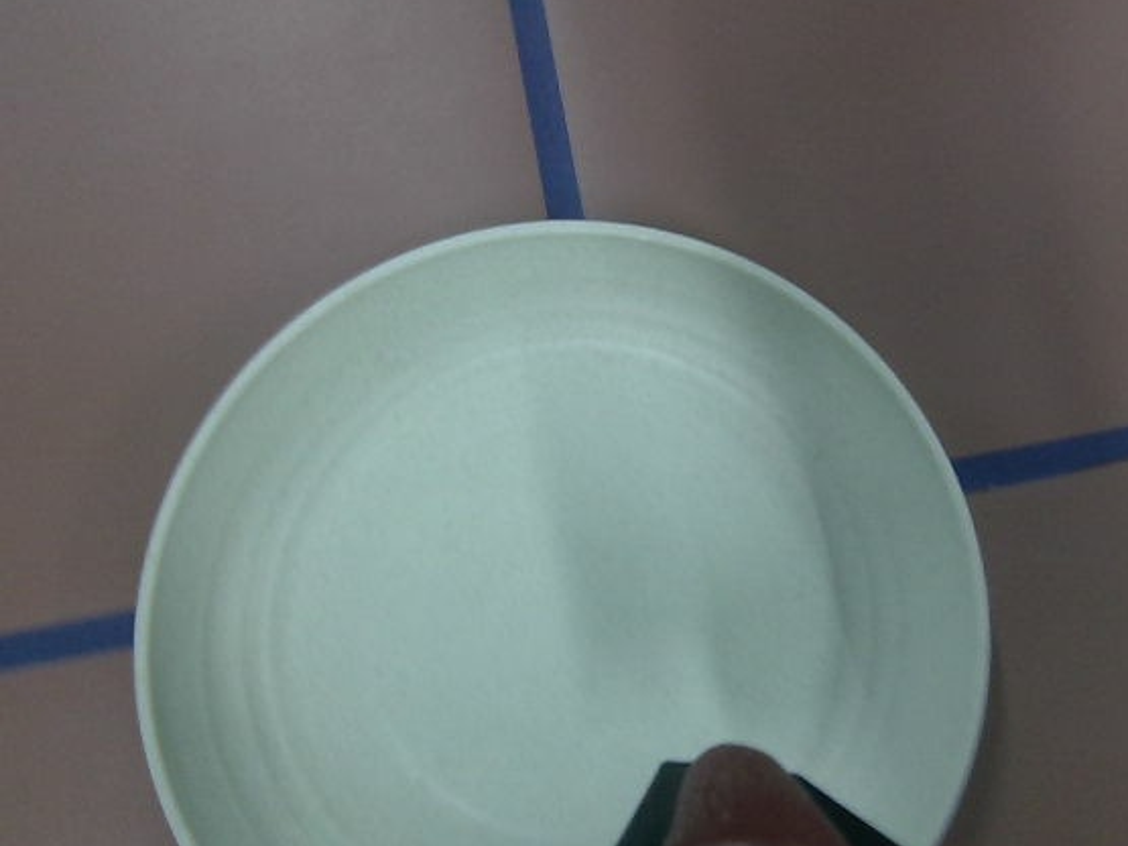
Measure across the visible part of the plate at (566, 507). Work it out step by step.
Real size ≈ 20.0 cm
Edges: (136, 629), (963, 500)
Apparent size = sqrt((963 - 136)^2 + (629 - 500)^2) = 837 px
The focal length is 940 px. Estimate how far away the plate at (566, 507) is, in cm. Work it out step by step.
Depth = focal length * real size / apparent size = 940 * 20.0 / 837 = 22.5 cm
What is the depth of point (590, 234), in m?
0.23
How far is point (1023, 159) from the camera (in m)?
0.27
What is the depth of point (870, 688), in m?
0.24
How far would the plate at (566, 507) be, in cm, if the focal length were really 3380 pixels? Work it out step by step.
Depth = focal length * real size / apparent size = 3380 * 20.0 / 837 = 80.8 cm
